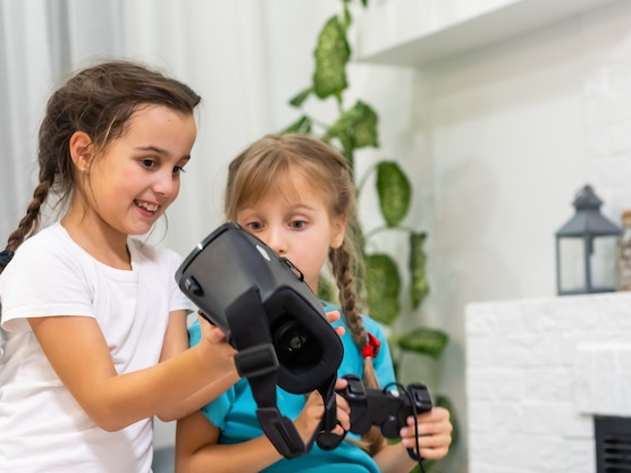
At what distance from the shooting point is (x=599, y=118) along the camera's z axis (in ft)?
8.38

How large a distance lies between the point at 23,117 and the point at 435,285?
150 centimetres

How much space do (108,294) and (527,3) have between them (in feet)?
5.81

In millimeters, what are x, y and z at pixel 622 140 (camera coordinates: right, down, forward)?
(848, -267, 2493)

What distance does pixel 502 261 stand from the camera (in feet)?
9.30

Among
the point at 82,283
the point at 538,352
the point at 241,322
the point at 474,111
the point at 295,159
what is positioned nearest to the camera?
the point at 241,322

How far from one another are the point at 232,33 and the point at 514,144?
94cm

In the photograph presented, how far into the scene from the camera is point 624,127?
2491 millimetres

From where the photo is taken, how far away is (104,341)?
105cm

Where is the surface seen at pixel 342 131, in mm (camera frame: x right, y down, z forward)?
(81, -321, 2733)

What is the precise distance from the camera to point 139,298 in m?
1.17

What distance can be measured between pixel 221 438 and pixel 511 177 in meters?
1.82

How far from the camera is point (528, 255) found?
2.76m

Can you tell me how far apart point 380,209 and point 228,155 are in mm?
583

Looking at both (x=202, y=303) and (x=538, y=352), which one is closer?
(x=202, y=303)

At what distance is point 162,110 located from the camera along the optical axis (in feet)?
3.72

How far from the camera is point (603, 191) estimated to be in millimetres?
2536

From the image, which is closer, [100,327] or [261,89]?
[100,327]

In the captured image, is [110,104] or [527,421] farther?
[527,421]

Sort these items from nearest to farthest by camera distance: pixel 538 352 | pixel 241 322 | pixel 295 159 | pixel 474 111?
pixel 241 322 < pixel 295 159 < pixel 538 352 < pixel 474 111

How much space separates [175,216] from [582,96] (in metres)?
1.22

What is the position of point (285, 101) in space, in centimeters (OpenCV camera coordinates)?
(-10, -45, 299)

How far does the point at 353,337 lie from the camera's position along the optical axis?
4.43ft
